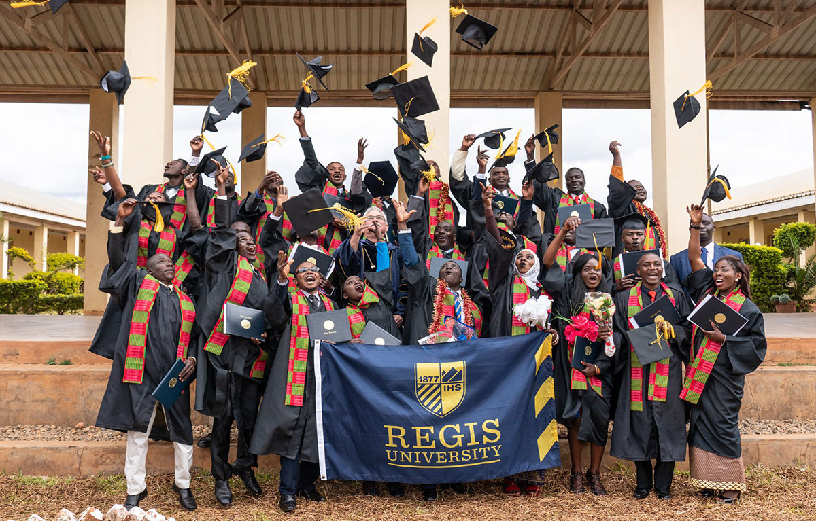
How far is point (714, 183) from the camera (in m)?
5.725
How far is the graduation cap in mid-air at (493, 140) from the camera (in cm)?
607.8
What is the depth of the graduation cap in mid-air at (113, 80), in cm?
556.2
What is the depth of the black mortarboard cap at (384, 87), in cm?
605.5
